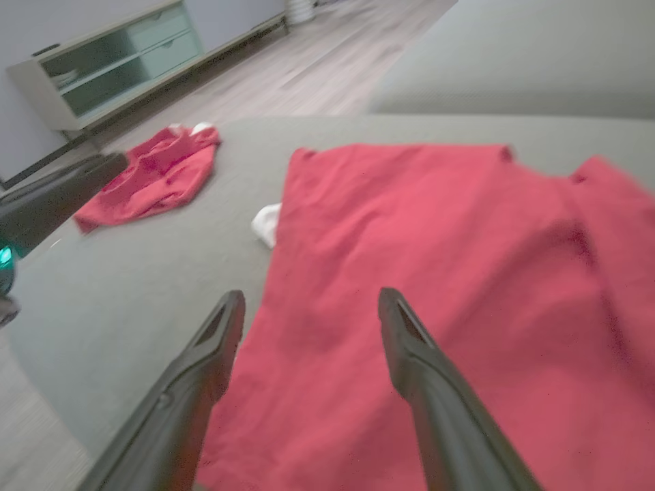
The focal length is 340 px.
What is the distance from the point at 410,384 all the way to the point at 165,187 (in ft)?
1.273

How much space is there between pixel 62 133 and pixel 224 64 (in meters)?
1.305

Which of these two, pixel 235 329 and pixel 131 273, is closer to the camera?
pixel 235 329

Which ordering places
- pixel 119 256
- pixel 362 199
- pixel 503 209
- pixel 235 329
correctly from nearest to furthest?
pixel 235 329 → pixel 503 209 → pixel 362 199 → pixel 119 256

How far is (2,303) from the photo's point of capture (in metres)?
0.189

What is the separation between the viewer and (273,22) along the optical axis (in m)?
2.802

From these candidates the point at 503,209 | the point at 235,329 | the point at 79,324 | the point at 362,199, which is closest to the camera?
the point at 235,329

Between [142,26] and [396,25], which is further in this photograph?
[396,25]

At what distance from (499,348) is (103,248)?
41.2 centimetres

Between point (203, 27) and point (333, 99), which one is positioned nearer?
point (333, 99)

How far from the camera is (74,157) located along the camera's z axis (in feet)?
6.321

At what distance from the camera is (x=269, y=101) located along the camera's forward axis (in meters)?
1.804

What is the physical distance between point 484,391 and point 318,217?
14.3cm

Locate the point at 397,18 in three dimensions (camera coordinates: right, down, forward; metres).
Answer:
(0.492, -1.609, 2.517)

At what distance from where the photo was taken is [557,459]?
0.472ft

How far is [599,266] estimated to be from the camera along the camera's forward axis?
17.4cm

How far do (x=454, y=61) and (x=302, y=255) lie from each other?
0.550m

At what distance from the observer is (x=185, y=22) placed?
2.153 meters

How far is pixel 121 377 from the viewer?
0.251 m

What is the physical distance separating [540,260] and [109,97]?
242.0cm

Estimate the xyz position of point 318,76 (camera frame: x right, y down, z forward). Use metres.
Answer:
(-0.051, -0.929, 1.923)

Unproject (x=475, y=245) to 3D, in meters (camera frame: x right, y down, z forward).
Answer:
(0.082, 0.000, 0.191)

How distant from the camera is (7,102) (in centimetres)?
173.0
